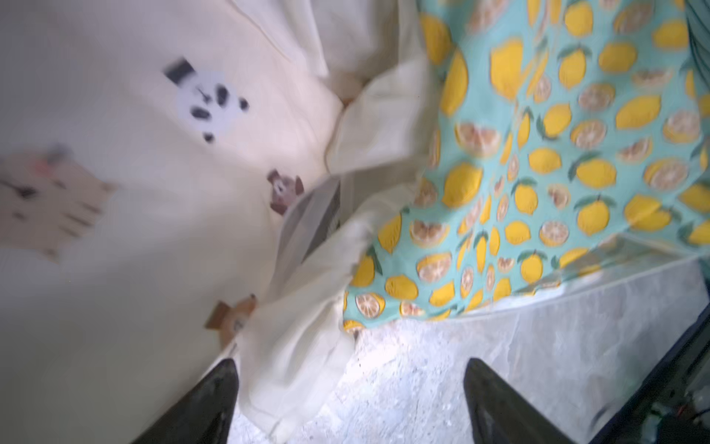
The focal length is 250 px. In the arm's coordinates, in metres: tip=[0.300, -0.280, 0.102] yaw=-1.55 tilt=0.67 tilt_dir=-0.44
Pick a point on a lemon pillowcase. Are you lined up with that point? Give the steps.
Lemon pillowcase: pixel (568, 156)
Going straight down, the gripper lands at: (309, 312)
Offset right in the image ≈ 0.165 m
Offset up in the image ≈ 0.103 m
Image right, in the arm's axes = (cos(yaw), sin(yaw)) = (cos(-1.55), sin(-1.55)) = (0.021, -1.000)
Image up, in the arm's axes = (-sin(yaw), cos(yaw)) = (1.000, 0.021)
Move = offset right × image right + offset up × image up = 0.165 × (0.021, -1.000) + 0.103 × (1.000, 0.021) = (0.106, -0.163) m
New position = tip + move = (0.300, -0.280) + (0.106, -0.163) = (0.406, -0.443) m
Distance to move = √(0.106² + (-0.163)²) = 0.194 m
Lined up (within 0.02 m)? 0.194 ≥ 0.02, so no
